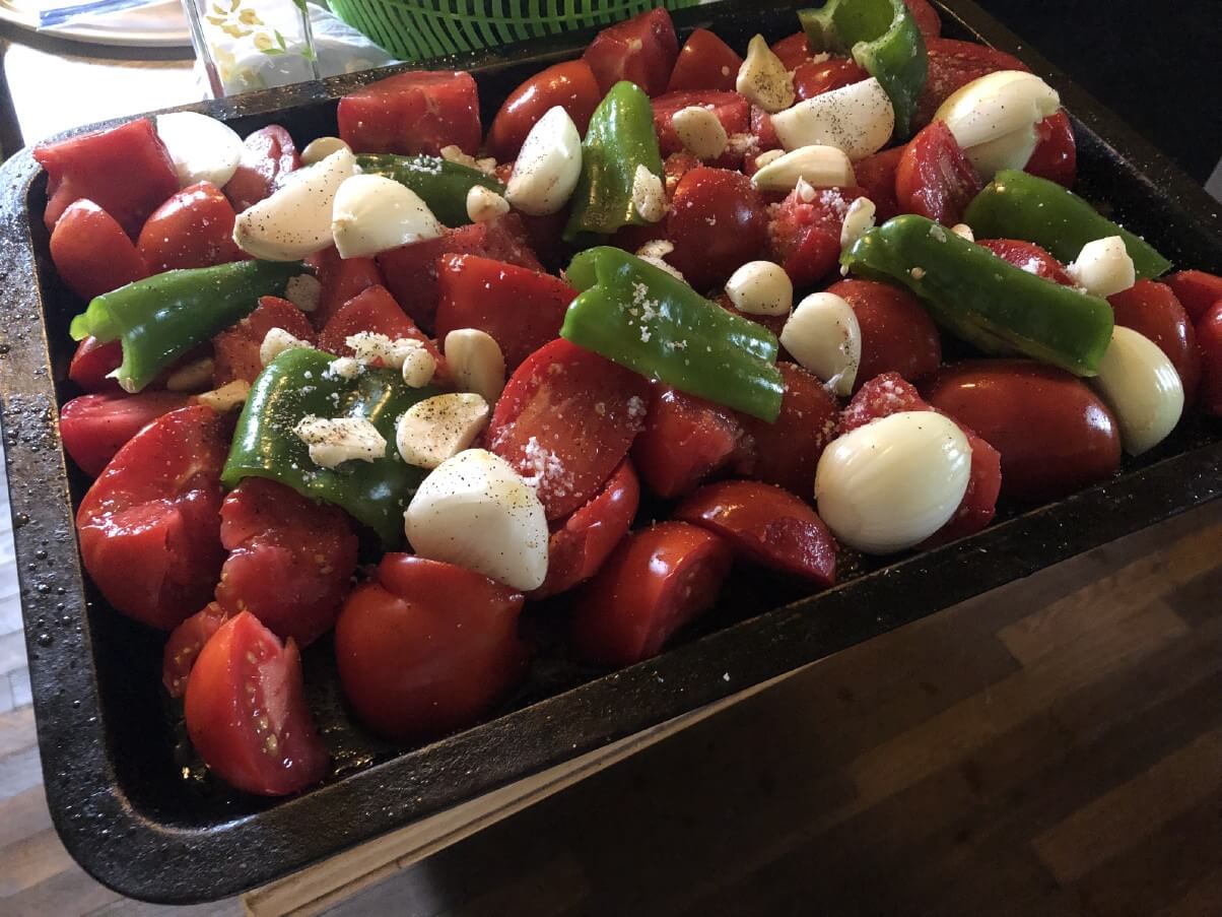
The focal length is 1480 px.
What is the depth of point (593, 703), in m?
0.415
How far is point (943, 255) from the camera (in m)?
0.498
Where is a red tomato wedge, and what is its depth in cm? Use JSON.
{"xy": [157, 517], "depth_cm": 43.7}
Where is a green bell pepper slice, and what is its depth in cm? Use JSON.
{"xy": [986, 293], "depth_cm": 49.8}
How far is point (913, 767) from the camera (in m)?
0.632
